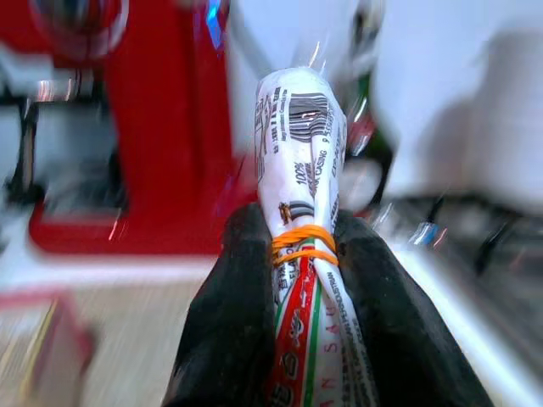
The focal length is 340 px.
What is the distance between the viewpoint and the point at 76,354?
0.621 feet

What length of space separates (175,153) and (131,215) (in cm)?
7.5

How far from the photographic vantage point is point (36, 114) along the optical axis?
1.078 feet

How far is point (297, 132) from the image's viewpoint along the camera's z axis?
0.093 meters

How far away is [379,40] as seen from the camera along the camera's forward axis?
1.170ft

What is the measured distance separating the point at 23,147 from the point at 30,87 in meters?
0.059

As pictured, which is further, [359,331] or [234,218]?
[234,218]

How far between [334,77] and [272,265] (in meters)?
0.345

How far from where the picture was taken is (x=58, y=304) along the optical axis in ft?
0.572

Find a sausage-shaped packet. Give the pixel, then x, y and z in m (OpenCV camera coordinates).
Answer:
[301, 145], at (0.008, -0.014, 0.090)

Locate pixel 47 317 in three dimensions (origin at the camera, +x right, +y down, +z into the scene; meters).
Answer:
(-0.107, 0.057, 0.163)

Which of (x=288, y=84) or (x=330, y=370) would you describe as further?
(x=288, y=84)

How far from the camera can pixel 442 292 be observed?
27.6 centimetres

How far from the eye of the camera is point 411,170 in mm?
482

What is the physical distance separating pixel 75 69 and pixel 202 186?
0.150 m

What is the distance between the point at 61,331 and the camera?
172 millimetres

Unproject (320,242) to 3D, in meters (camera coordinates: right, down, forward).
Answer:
(0.011, 0.010, 0.076)

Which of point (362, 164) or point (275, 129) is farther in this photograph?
point (362, 164)
